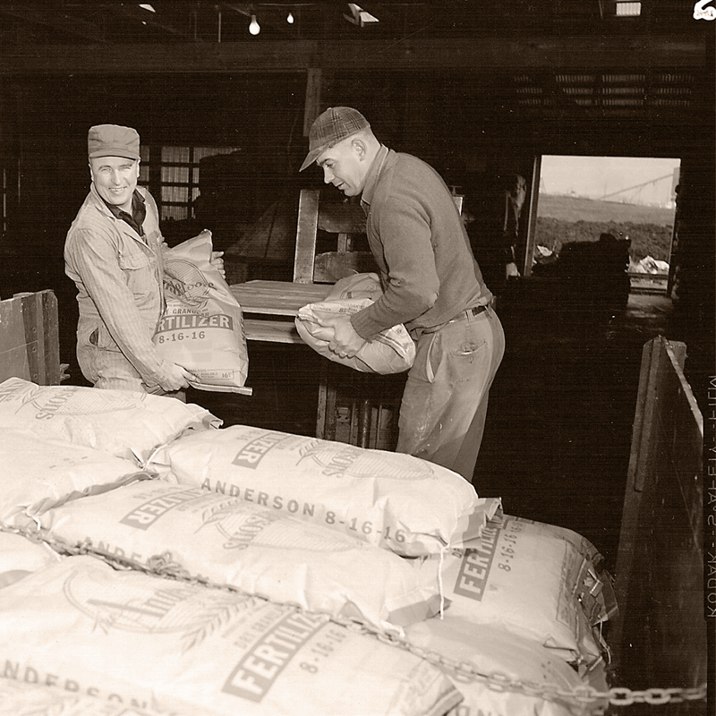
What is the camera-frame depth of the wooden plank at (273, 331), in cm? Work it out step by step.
Opposite edges: (244, 329), (297, 333)
True size across the line of sight: about 28.9 cm
Size in pixels = sqrt((297 - 244)^2 + (333 - 329)^2) = 53 px
Focal length: about 800 px
Distance from the camera = focal length * true size / size in pixels = 800 * 28.9 / 53 = 436.2 cm
